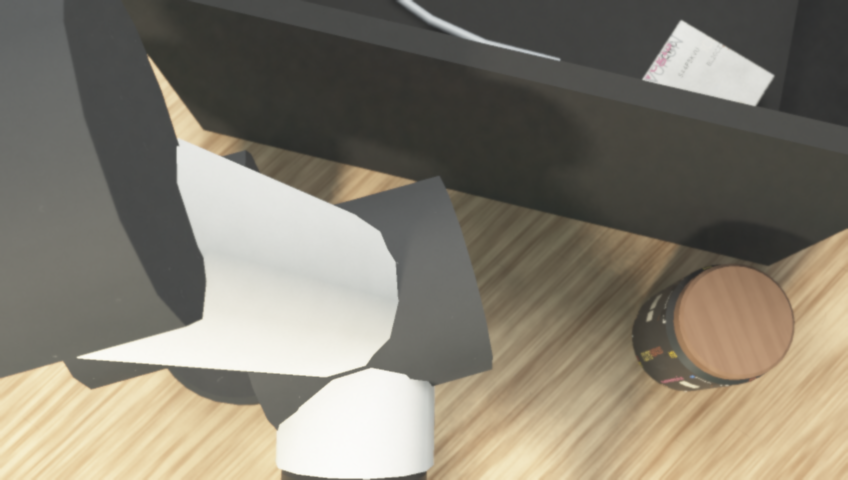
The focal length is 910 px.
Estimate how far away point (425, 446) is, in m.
0.38
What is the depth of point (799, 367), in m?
0.60
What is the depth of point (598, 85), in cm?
41.1
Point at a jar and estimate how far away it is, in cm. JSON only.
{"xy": [714, 328], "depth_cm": 49.6}
